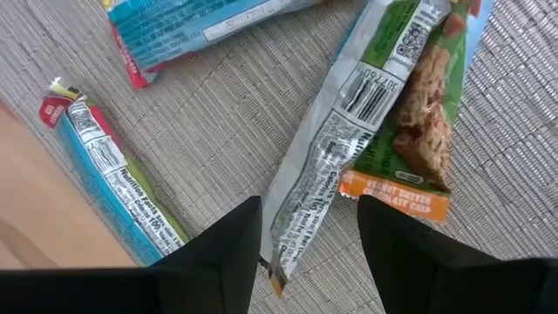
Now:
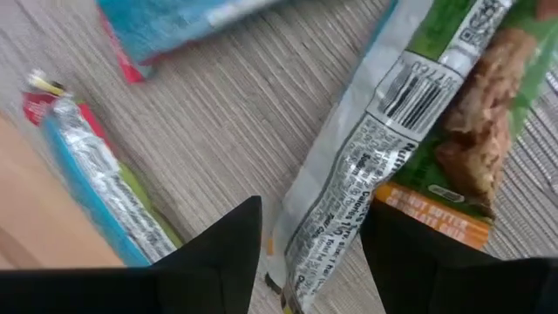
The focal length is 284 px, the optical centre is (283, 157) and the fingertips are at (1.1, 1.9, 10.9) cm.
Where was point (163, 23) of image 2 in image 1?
[168, 38]
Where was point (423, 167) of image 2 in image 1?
[387, 158]
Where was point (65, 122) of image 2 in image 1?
[78, 122]
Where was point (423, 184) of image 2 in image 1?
[390, 172]
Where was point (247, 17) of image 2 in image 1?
[237, 33]
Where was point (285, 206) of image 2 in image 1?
[271, 191]
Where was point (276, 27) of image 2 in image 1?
[262, 41]
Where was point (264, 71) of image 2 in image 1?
[253, 78]
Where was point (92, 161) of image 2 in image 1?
[102, 156]
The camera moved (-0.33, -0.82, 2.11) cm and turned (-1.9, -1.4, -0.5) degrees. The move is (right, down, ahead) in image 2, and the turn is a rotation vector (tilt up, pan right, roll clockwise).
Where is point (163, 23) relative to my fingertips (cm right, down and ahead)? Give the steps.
In image 1: (168, 38)
Lens distortion: small
With the camera's turn undone = (168, 38) rotated by (1.9, 1.4, 0.5) degrees = (175, 27)
Disparity in x = 175 - 163 = 12 px
Pixels from centre = 175 - 283 = -108 px
Depth = (focal length * move right - pixels from centre * move ahead) / disparity = (284 * (-0.33) - (-108) * 2.11) / 12 = (-93.72 - (-227.88)) / 12 = 134.16 / 12 = 11.2 cm
Right of the camera = (x - centre x) * depth / focal length = (163 - 283) * 11.2 / 284 = -4.7 cm
Down from the camera = (y - centre y) * depth / focal length = (23 - 157) * 11.2 / 284 = -5.3 cm
From the fingertips = (right, down, depth) - fingertips = (-4.7, -5.3, 11.2) - (1.1, 1.9, 10.9) = (-5.8, -7.2, 0.3) cm
Between the fingers? no
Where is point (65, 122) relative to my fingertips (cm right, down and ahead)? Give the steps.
In image 1: (78, 122)
Lens distortion: small
With the camera's turn undone = (78, 122) rotated by (1.9, 1.4, 0.5) degrees = (88, 111)
Disparity in x = 88 - 65 = 23 px
Pixels from centre = 88 - 283 = -195 px
Depth = (focal length * move right - pixels from centre * move ahead) / disparity = (284 * (-0.33) - (-195) * 2.11) / 23 = (-93.72 - (-411.45)) / 23 = 317.73 / 23 = 13.8 cm
Right of the camera = (x - centre x) * depth / focal length = (65 - 283) * 13.8 / 284 = -10.6 cm
Down from the camera = (y - centre y) * depth / focal length = (122 - 157) * 13.8 / 284 = -1.7 cm
From the fingertips = (right, down, depth) - fingertips = (-10.6, -1.7, 13.8) - (1.1, 1.9, 10.9) = (-11.7, -3.6, 2.9) cm
Between the fingers? no
